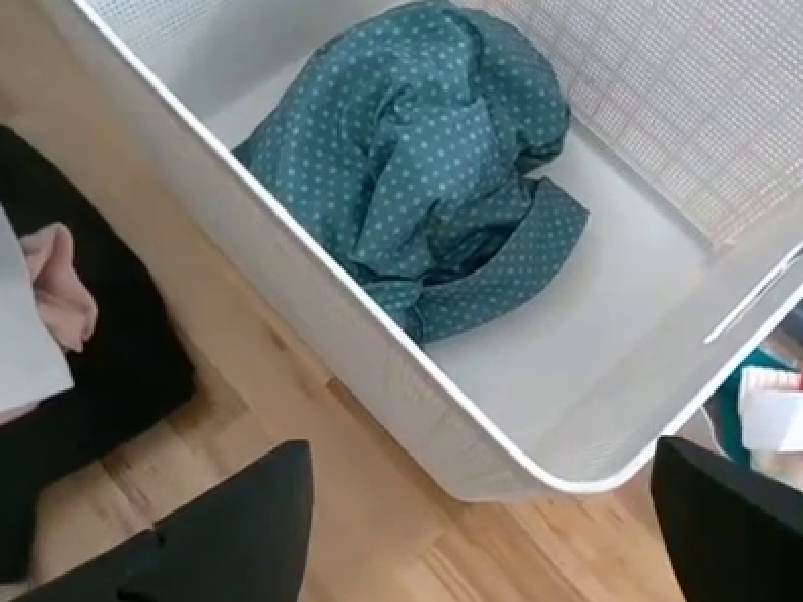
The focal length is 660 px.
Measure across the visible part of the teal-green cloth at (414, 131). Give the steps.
Physical size ≈ 19.1 cm
Edges: (329, 43), (552, 275)
Apparent size = √((552 - 329)² + (275 - 43)²) = 322 px
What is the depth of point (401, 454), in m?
0.417
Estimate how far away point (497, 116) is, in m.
0.385
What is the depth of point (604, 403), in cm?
38.5
